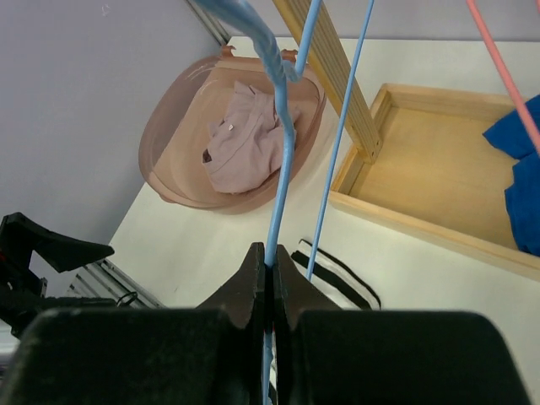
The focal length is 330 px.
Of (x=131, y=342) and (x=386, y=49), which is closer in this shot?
(x=131, y=342)

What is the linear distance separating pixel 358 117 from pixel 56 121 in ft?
2.09

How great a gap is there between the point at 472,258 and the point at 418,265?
72 mm

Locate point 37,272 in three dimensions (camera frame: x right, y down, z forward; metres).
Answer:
(-0.564, 0.160, 0.780)

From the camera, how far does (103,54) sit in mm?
737

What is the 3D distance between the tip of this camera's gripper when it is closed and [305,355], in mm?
115

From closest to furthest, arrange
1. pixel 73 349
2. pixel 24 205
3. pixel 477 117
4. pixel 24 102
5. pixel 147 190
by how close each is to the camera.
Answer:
pixel 73 349 → pixel 477 117 → pixel 24 102 → pixel 24 205 → pixel 147 190

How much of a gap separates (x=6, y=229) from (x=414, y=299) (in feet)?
1.76

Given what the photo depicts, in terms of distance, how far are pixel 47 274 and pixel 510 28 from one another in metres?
1.08

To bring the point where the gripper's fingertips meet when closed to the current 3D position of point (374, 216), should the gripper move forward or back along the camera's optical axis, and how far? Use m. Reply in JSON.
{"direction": "forward", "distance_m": 0.365}

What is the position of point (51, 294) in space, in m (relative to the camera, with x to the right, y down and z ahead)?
(-0.557, 0.220, 0.817)

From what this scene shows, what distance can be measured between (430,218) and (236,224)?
362 mm

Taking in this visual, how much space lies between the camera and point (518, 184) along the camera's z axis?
45.9 cm

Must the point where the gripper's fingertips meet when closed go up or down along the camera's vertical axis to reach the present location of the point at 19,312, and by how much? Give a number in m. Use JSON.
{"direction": "down", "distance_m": 0.085}

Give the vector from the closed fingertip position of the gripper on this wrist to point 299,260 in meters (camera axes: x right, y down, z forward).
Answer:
(0.047, 0.076, 0.432)

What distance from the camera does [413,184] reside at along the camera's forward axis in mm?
540

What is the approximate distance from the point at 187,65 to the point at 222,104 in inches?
7.74

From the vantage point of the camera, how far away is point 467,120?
1.764 feet

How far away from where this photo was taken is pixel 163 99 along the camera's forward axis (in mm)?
776

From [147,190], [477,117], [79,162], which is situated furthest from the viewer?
[147,190]

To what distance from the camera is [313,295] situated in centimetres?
8.6

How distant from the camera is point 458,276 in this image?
46.5 centimetres

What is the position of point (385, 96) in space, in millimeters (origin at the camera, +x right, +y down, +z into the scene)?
(196, -192, 576)

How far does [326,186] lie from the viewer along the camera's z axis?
1.894ft

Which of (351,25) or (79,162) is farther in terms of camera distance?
(79,162)

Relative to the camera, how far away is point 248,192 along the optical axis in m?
0.68

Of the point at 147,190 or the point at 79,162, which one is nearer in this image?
the point at 79,162
